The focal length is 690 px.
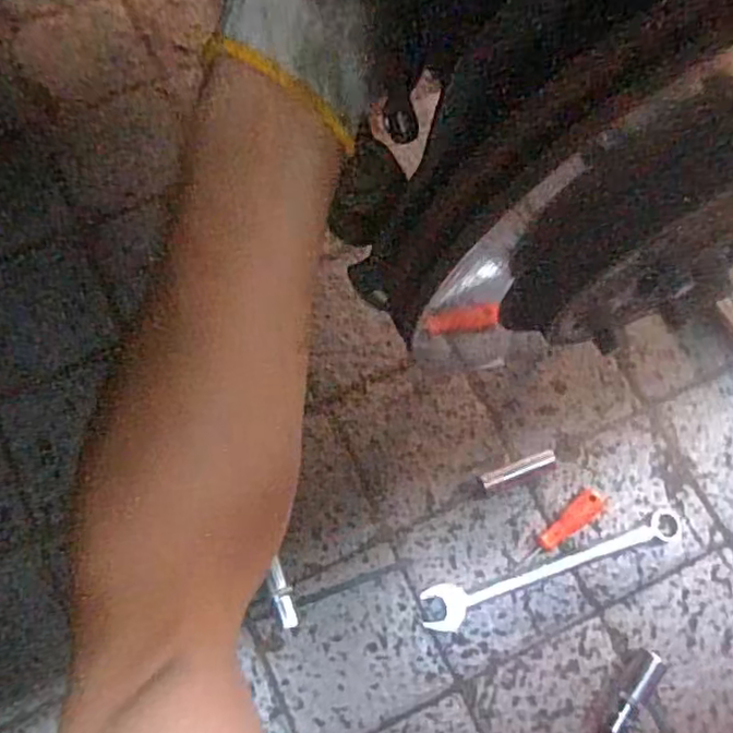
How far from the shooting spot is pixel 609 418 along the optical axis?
2.389ft

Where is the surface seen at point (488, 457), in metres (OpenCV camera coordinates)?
(0.127, 0.096, 0.715)

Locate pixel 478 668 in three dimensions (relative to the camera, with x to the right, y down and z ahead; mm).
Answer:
(107, 288, 641)

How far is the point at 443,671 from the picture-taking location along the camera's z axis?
642 mm

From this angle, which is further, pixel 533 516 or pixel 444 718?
pixel 533 516

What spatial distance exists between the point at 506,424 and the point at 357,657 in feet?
0.915

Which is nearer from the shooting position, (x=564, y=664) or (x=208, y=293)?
(x=208, y=293)

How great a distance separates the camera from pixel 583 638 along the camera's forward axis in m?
0.648

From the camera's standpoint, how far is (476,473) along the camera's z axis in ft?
2.323

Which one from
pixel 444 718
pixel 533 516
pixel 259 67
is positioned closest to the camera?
pixel 259 67

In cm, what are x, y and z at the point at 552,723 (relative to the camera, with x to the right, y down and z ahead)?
(17.3, 33.3, 62.2)

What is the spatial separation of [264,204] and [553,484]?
0.499m

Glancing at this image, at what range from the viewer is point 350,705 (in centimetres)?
63.2

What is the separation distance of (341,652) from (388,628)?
0.050 metres

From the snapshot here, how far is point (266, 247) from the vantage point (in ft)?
1.015

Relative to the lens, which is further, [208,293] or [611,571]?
[611,571]

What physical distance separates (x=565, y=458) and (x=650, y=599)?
15.9 centimetres

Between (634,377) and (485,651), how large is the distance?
1.081 feet

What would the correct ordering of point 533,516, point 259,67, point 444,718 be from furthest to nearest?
point 533,516, point 444,718, point 259,67

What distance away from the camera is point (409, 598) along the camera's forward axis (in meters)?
0.665

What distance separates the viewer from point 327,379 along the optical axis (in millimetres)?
746

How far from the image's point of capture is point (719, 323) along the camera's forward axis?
0.770 m

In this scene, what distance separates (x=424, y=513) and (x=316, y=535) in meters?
0.112
